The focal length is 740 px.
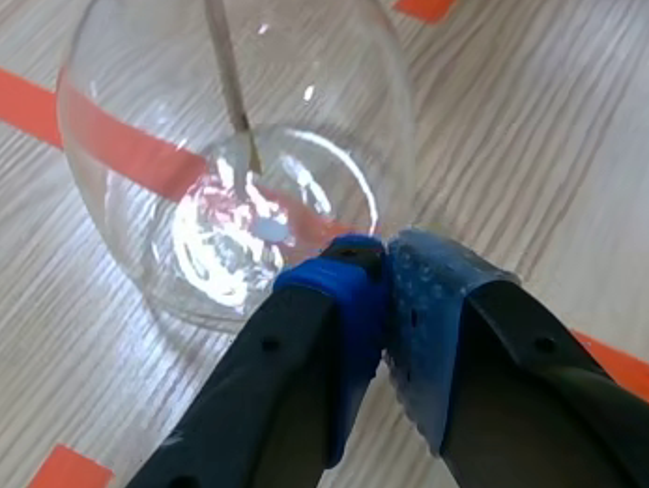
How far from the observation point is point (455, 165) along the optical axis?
0.248 m

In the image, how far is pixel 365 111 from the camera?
0.178 metres

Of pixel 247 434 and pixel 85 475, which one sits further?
pixel 85 475

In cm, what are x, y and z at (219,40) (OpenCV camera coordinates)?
(-2.2, -4.2, 15.1)

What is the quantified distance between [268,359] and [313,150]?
90mm

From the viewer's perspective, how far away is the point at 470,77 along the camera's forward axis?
26.8cm

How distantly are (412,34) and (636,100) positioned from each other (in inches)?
3.36

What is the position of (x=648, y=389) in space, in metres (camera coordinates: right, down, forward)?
(0.090, 0.041, 0.204)

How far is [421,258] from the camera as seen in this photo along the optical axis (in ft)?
0.395

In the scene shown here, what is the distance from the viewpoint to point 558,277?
0.734ft

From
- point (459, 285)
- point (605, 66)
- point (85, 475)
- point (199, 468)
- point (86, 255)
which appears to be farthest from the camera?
point (605, 66)

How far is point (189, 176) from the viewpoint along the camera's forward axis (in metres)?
0.169

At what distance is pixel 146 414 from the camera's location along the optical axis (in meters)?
0.214

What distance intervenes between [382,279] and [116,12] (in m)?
0.079

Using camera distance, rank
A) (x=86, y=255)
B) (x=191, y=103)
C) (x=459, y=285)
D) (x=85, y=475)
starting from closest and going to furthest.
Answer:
1. (x=459, y=285)
2. (x=191, y=103)
3. (x=85, y=475)
4. (x=86, y=255)

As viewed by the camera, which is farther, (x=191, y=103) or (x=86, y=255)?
(x=86, y=255)

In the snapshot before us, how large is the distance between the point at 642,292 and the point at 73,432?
0.172 m

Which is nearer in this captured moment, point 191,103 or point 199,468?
point 199,468

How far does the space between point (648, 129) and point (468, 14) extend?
8.2cm

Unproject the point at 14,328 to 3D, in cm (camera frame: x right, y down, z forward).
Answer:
(-9.8, 2.7, 23.2)

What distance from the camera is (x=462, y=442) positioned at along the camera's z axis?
4.35 inches

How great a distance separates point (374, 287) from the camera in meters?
0.122
